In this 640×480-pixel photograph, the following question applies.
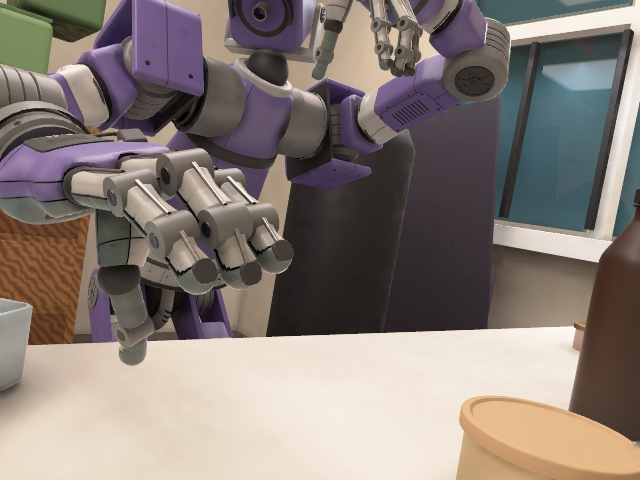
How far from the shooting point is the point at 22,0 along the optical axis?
6.298ft

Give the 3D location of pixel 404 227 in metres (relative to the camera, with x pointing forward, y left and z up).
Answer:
(2.261, -0.357, 0.053)

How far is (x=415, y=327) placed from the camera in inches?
85.43

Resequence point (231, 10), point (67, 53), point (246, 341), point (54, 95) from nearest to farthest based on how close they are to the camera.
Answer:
point (54, 95), point (246, 341), point (231, 10), point (67, 53)

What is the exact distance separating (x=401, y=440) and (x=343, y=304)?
1.084 m

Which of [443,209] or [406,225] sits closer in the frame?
[443,209]

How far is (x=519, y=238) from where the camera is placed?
2099mm

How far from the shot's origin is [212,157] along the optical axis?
88.5 centimetres

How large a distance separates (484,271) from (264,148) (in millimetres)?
1286

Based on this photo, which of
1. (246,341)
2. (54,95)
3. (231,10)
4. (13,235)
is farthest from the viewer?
(13,235)

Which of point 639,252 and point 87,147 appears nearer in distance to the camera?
point 87,147

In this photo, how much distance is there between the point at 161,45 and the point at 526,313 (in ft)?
6.212

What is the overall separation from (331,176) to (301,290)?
1.920 ft

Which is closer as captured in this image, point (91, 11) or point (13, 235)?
point (91, 11)

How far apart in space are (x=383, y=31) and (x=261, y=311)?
3.160 m

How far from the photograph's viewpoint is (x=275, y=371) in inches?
21.08

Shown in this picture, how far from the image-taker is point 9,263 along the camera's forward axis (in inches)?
88.78

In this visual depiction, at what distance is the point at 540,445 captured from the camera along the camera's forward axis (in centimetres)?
29.6

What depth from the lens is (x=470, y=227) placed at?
2.016 m

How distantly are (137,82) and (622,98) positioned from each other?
1750mm

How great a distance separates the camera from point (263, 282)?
11.857ft

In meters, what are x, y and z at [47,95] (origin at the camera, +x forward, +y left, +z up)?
(0.350, 0.178, 0.094)

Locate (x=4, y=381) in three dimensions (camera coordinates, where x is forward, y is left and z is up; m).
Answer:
(0.382, 0.225, -0.101)
